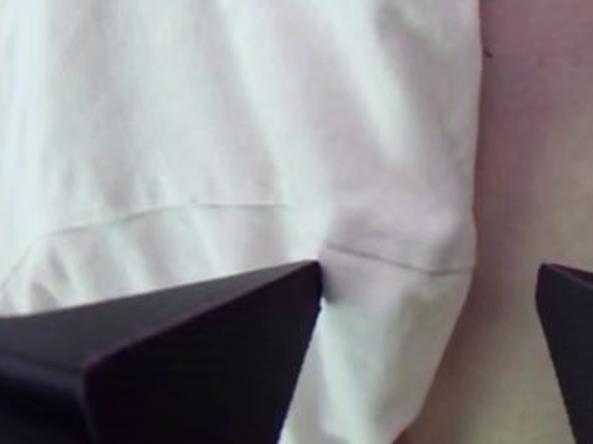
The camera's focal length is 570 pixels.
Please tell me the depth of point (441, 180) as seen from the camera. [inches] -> 4
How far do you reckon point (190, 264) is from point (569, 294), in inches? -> 4
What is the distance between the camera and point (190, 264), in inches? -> 6
